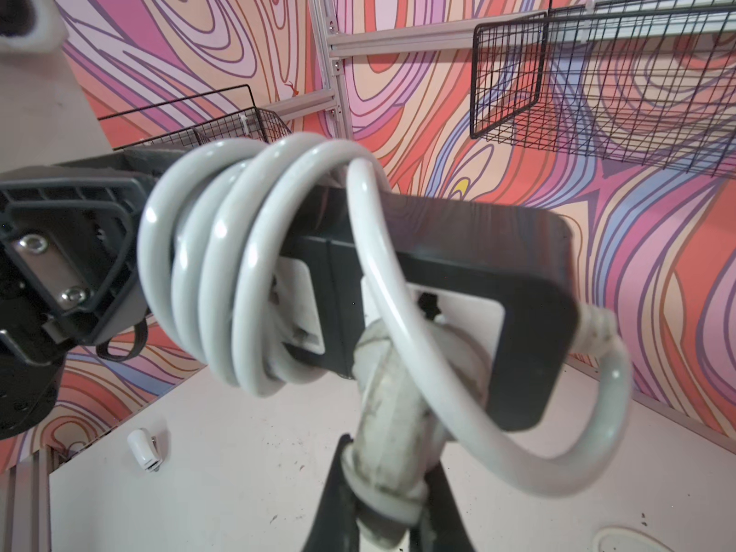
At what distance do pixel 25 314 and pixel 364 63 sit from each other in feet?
2.068

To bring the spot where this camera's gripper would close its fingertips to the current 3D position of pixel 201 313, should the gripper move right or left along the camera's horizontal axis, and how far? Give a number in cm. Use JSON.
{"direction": "left", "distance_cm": 4.8}

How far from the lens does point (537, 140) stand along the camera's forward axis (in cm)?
44.5

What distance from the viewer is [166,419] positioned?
1.830 feet

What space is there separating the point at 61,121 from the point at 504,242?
0.658ft

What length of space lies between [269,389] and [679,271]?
20.64 inches

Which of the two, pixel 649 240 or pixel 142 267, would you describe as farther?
pixel 649 240

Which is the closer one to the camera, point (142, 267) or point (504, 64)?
point (142, 267)

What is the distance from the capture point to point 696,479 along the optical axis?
0.372 meters

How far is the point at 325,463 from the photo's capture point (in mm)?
458

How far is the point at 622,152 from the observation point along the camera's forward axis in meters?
0.377

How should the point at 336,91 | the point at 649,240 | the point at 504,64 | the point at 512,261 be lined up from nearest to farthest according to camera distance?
the point at 512,261, the point at 649,240, the point at 504,64, the point at 336,91

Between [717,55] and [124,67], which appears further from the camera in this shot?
[124,67]

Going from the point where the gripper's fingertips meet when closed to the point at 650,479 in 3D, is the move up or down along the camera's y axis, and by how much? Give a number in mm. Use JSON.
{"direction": "down", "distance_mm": 193}

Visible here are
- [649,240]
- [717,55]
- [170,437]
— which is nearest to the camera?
[717,55]

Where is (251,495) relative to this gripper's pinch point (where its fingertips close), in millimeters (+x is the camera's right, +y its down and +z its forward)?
(-167, 237, 348)

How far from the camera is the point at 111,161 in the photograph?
0.500 ft

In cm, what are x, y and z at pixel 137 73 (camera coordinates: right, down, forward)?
(-33.7, -27.7, 46.9)

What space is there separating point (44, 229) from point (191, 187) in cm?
8.5

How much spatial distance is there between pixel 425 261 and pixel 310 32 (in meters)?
0.709

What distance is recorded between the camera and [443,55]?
1.610ft

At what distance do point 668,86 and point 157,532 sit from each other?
2.642 ft

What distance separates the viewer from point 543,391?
0.232 feet

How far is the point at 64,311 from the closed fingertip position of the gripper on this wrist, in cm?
13.9

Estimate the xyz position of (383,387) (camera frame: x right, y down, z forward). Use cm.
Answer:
(0.3, 2.2, 6.6)

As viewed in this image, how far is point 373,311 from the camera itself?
0.264ft

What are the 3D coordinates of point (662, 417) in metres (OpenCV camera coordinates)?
(0.431, 0.193, 0.431)
